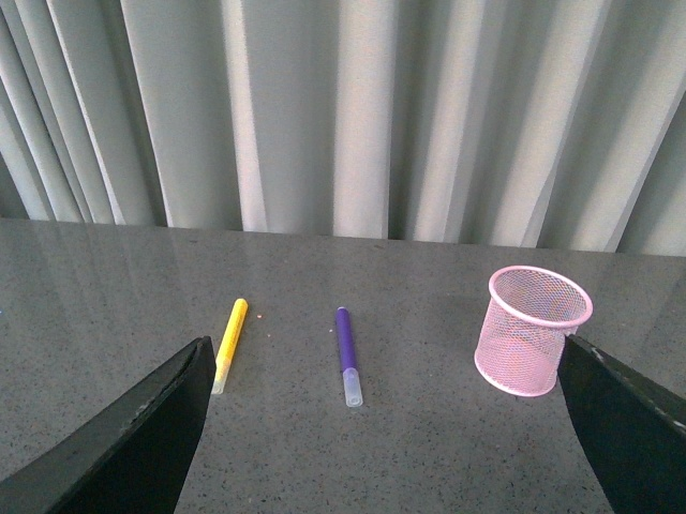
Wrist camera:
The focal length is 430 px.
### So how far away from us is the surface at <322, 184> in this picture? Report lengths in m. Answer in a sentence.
From the viewpoint of this photo, the surface at <322, 184> is 0.667 m away.

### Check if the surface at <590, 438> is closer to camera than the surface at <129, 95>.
Yes.

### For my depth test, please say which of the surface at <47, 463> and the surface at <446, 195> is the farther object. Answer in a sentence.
Seen from the camera, of the surface at <47, 463> and the surface at <446, 195> the further one is the surface at <446, 195>.

